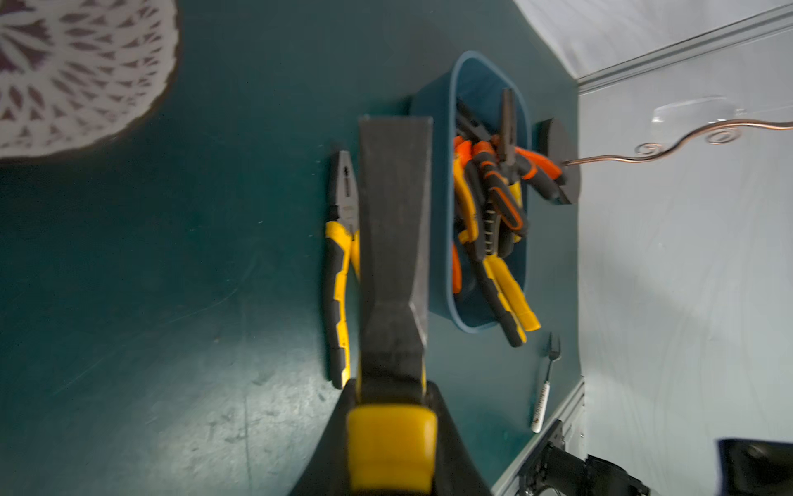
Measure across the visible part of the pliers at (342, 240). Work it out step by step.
Physical size ~ 17.7 cm
Edge pixels: (335, 386), (347, 151)
Size in pixels = sqrt((347 - 335)**2 + (386 - 151)**2) = 235 px
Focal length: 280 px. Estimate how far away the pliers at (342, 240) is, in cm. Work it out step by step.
Depth = focal length * physical size / size in pixels = 280 * 17.7 / 235 = 21.1 cm
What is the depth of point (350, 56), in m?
0.239
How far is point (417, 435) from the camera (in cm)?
5.7
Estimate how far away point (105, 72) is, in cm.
10.1
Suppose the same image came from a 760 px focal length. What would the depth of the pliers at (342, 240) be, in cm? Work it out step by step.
Depth = focal length * physical size / size in pixels = 760 * 17.7 / 235 = 57.2 cm
